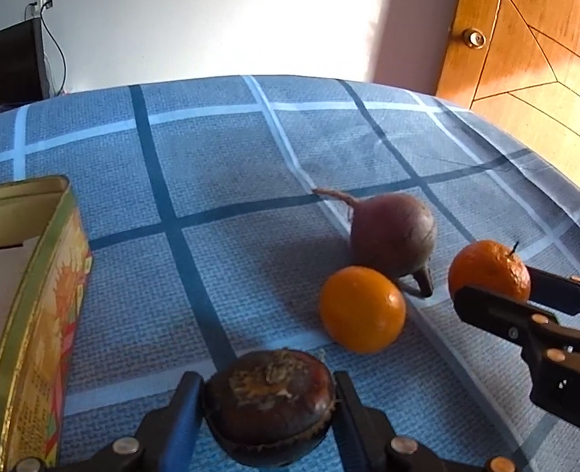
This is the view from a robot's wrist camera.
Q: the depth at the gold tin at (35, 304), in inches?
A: I'd say 3.7 in.
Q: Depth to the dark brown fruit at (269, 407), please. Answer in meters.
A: Its depth is about 0.085 m.
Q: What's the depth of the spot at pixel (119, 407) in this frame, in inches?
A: It's roughly 4.4 in from the lens.
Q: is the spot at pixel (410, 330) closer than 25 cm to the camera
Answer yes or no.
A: yes
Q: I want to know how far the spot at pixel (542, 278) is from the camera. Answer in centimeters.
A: Around 15.1 cm.
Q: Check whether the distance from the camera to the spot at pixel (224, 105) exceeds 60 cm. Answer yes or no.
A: no
